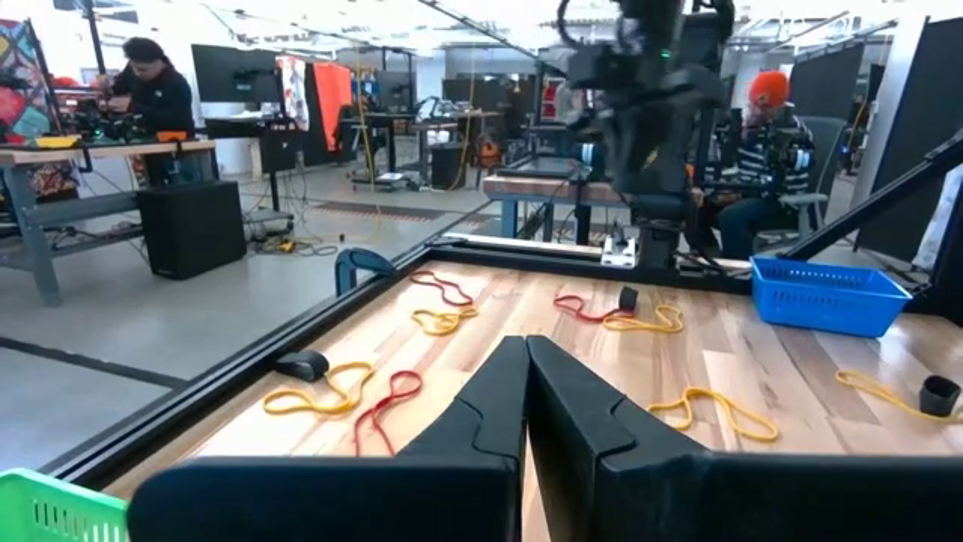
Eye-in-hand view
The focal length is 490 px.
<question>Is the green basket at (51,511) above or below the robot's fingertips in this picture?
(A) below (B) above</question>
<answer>(A) below</answer>
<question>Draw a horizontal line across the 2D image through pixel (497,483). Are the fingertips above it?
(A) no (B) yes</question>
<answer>(B) yes</answer>
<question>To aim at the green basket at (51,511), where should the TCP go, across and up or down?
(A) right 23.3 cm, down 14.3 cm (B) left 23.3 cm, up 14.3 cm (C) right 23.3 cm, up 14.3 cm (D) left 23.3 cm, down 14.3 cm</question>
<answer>(D) left 23.3 cm, down 14.3 cm</answer>
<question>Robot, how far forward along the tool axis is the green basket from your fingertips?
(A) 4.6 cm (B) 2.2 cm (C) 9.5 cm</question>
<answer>(C) 9.5 cm</answer>
